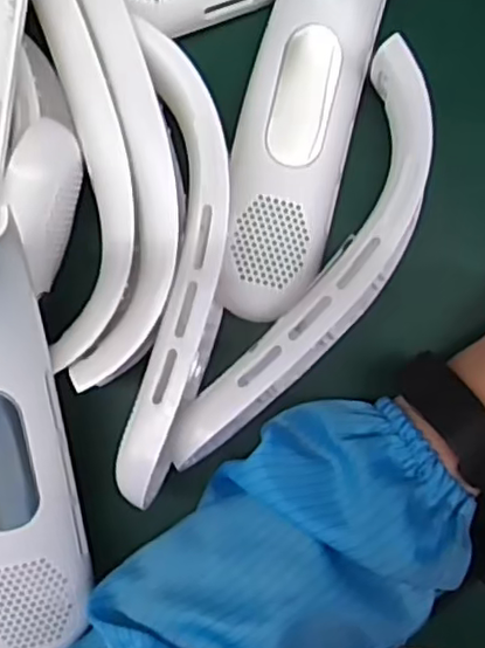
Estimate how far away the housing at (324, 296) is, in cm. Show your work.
Edges: (406, 46), (178, 471)
Physical span: about 20.5 cm
Apparent span = sqrt((406 - 178)^2 + (471 - 46)^2) = 482 px
Focal length: about 710 px
Depth = focal length * physical span / apparent span = 710 * 20.5 / 482 = 30.2 cm
